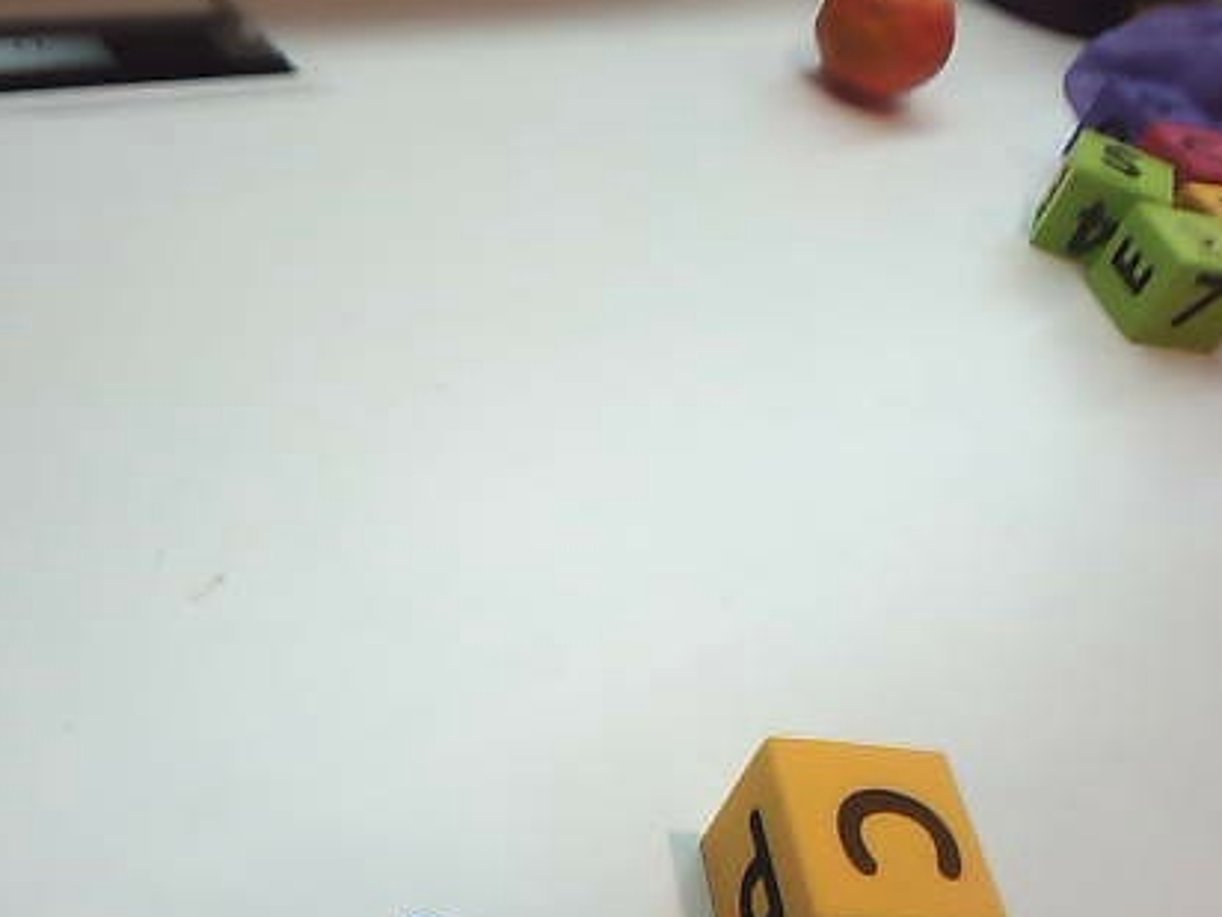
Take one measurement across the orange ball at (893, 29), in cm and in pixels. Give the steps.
Real size ≈ 7.6 cm
Edges: (817, 29), (953, 29)
Apparent size = 953 − 817 = 136 px
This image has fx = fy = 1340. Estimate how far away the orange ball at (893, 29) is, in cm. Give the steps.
Distance from the camera = focal length × real size ÷ apparent size = 1340 × 7.6 ÷ 136 = 74.9 cm
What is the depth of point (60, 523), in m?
0.39
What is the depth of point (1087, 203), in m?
0.70
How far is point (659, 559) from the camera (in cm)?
45.2
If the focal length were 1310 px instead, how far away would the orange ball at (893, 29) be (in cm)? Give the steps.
Distance from the camera = focal length × real size ÷ apparent size = 1310 × 7.6 ÷ 136 = 73.2 cm
